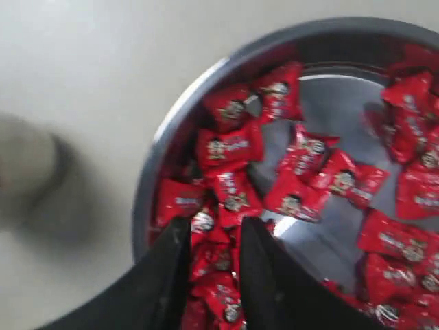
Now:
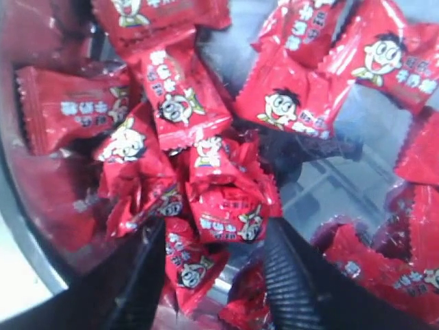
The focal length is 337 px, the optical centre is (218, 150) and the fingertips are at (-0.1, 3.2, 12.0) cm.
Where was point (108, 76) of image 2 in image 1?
[197, 184]
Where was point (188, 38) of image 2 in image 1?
[243, 166]
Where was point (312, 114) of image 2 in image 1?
[308, 208]
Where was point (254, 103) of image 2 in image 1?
[277, 201]
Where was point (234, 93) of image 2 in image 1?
[265, 196]
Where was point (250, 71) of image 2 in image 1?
[274, 184]
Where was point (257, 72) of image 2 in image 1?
[278, 185]
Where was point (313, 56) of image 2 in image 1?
[308, 178]
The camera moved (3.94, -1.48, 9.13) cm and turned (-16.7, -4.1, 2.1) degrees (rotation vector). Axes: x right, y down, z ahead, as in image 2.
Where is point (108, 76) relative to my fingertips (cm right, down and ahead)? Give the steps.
Same point in image 1: (197, 184)
Lens distortion: small
With the camera's turn undone = (197, 184) rotated by (16.7, 4.1, -2.1) degrees = (221, 85)
Parallax in x = 221 - 108 = 113 px
Pixels from centre = 221 - 218 = 3 px
Depth = (focal length * move right - pixels from centre * move ahead) / parallax = (337 * 3.94 - 3 * 9.13) / 113 = (1327.78 - 27.39) / 113 = 1300.39 / 113 = 11.5 cm
Right of the camera = (x - centre x) * depth / focal length = (108 - 218) * 11.5 / 337 = -3.8 cm
Down from the camera = (y - centre y) * depth / focal length = (76 - 150) * 11.5 / 337 = -2.5 cm
From the fingertips = (right, down, depth) - fingertips = (-3.8, -2.5, 11.5) - (-0.1, 3.2, 12.0) = (-3.7, -5.7, -0.5) cm
Between the fingers? no
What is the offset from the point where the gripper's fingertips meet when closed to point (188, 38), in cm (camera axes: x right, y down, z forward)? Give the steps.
Same point in image 1: (243, 166)
Lens distortion: small
With the camera's turn undone = (243, 166) rotated by (16.7, 4.1, -2.1) degrees = (267, 64)
Parallax in x = 267 - 188 = 79 px
Pixels from centre = 267 - 218 = 49 px
Depth = (focal length * move right - pixels from centre * move ahead) / parallax = (337 * 3.94 - 49 * 9.13) / 79 = (1327.78 - 447.37) / 79 = 880.41 / 79 = 11.1 cm
Right of the camera = (x - centre x) * depth / focal length = (188 - 218) * 11.1 / 337 = -1.0 cm
Down from the camera = (y - centre y) * depth / focal length = (38 - 150) * 11.1 / 337 = -3.7 cm
From the fingertips = (right, down, depth) - fingertips = (-1.0, -3.7, 11.1) - (-0.1, 3.2, 12.0) = (-0.9, -6.9, -0.9) cm
Between the fingers? no
